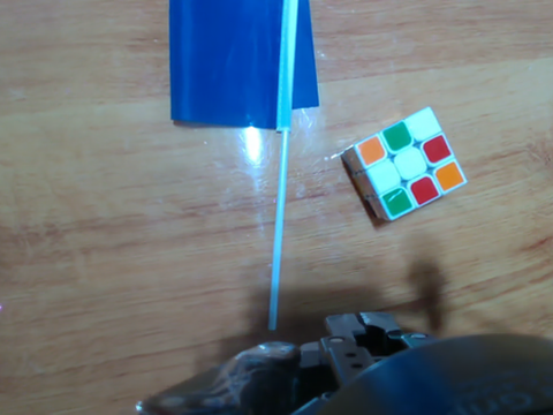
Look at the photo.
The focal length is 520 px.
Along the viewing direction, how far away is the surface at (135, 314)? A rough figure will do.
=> Around 39 centimeters.
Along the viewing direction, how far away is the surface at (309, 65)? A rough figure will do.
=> Around 39 centimeters.
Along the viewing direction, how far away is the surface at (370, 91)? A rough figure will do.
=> Around 39 centimeters.
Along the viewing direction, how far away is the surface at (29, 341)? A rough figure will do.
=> Around 39 centimeters.
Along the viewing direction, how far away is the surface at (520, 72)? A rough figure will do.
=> Around 39 centimeters.
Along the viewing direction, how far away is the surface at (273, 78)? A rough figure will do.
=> Around 38 centimeters.
